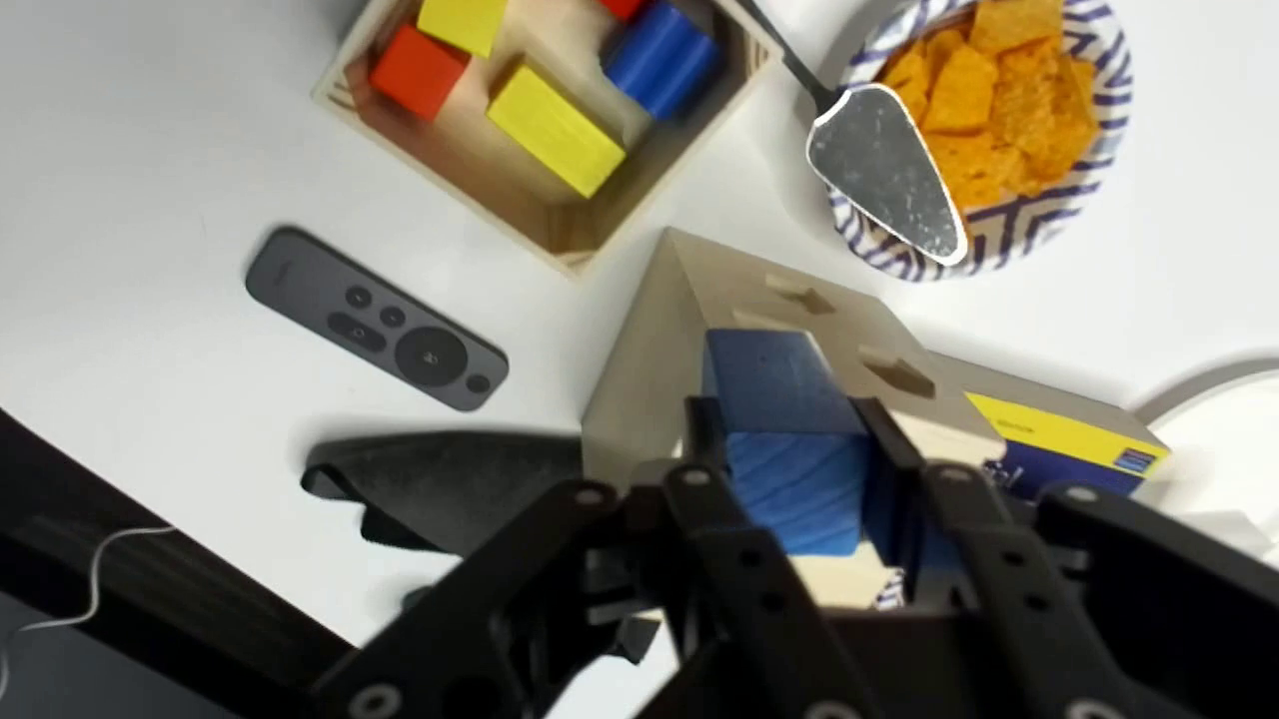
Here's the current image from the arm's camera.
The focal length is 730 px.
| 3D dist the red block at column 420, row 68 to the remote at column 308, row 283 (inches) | 5.4 |
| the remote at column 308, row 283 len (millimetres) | 139 |
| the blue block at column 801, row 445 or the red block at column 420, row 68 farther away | red block |
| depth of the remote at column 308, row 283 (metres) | 0.378 |
